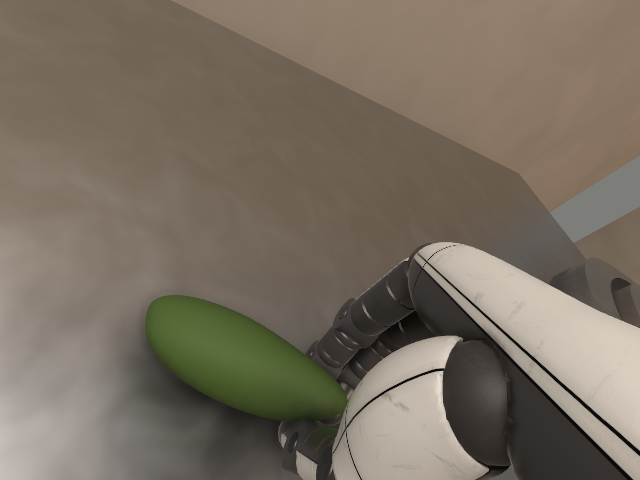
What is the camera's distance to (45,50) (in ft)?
0.934

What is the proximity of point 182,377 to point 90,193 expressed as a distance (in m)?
0.145

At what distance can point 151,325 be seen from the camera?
0.597 ft

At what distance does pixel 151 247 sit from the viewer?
23.9cm

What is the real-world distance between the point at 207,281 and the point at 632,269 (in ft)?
12.435

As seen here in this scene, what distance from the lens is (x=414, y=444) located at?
0.095 metres

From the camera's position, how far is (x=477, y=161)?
0.926 meters

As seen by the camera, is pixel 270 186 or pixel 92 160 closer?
pixel 92 160

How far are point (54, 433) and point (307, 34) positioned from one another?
0.746 meters

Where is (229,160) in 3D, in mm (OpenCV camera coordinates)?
(-88, -77, 339)

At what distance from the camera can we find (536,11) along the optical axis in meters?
0.827

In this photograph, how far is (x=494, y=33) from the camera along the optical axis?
84.2cm

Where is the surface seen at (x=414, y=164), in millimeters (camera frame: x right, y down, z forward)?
(171, -137, 633)

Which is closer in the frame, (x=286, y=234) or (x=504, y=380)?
(x=504, y=380)

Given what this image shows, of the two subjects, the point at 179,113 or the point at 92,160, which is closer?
the point at 92,160

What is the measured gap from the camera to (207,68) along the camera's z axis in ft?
1.354

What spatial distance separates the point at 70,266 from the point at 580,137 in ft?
5.678

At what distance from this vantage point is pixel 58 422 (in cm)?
16.1

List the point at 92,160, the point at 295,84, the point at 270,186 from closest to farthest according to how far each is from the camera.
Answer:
the point at 92,160 < the point at 270,186 < the point at 295,84

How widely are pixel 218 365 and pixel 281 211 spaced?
194 millimetres

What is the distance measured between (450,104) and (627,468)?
1.084m

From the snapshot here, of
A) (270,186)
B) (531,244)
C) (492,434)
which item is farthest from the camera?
(531,244)

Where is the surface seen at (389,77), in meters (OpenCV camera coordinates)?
(0.170, -0.398, 0.855)
